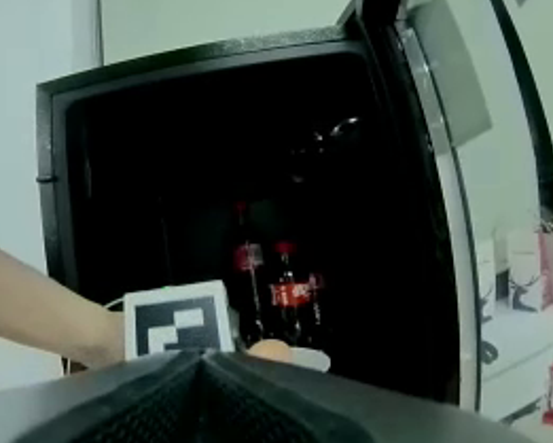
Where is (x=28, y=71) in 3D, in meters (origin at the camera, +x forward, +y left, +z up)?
(0.670, 0.691, 0.427)

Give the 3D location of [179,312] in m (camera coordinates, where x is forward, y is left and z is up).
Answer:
(0.185, 0.057, -0.056)

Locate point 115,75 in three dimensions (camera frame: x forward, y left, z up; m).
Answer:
(0.285, 0.165, 0.155)

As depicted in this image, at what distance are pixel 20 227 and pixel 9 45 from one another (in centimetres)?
56.6

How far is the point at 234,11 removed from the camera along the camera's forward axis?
3.112 feet

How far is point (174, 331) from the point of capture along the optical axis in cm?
18.0

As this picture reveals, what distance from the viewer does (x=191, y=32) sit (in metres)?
0.923

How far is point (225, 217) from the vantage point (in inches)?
24.23

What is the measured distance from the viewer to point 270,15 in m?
0.975

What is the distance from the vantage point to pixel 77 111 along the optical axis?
292mm

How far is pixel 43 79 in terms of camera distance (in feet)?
2.201

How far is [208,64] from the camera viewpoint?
298 mm

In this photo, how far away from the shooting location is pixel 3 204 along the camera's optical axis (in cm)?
68.8

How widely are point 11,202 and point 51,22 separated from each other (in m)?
0.543

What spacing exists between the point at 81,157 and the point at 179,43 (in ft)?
2.624
